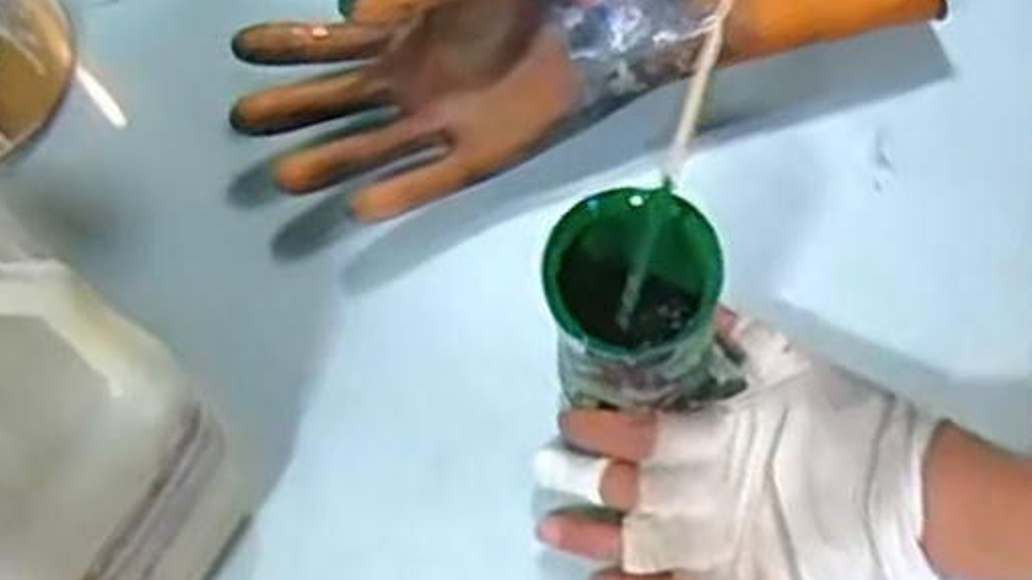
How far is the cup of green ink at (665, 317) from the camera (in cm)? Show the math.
Edge pixels: (641, 186), (641, 410)
Real size ≈ 9.4 cm
Apparent size = 410 - 186 = 224 px
Focal length ≈ 1390 px
Distance from the camera = focal length · real size / apparent size = 1390 · 9.4 / 224 = 58.3 cm
